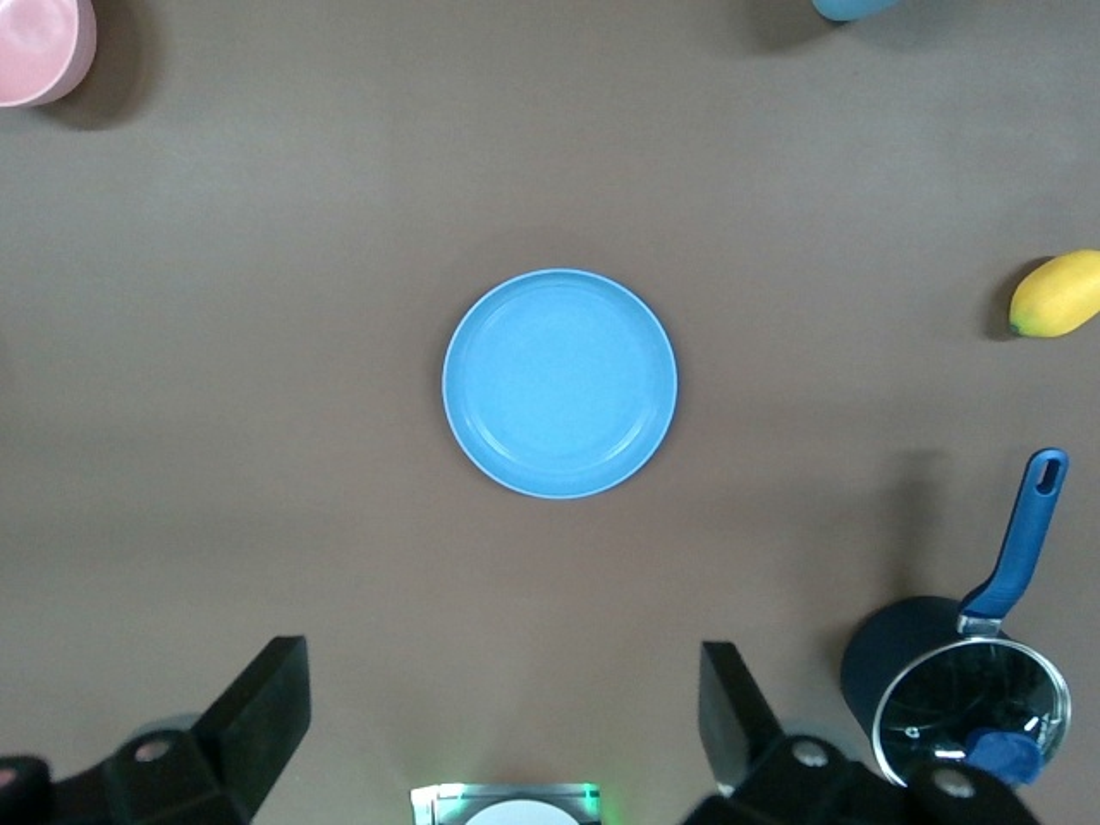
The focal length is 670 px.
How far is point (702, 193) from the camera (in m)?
0.553
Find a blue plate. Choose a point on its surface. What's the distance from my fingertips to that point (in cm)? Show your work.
Where the fingertips would meet: at (510, 657), depth: about 16.4 cm
Blue plate: at (561, 384), depth: about 58.2 cm
Forward = object depth - fingertip depth = 58.2 - 16.4 = 41.8 cm
Right of the fingertips: about 1.7 cm
Down from the fingertips: about -8.7 cm
Distance = sqrt(forward^2 + right^2 + down^2) = sqrt(41.8^2 + 1.7^2 + (-8.7)^2) = 42.7 cm
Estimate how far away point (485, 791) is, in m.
0.680
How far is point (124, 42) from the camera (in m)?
0.521
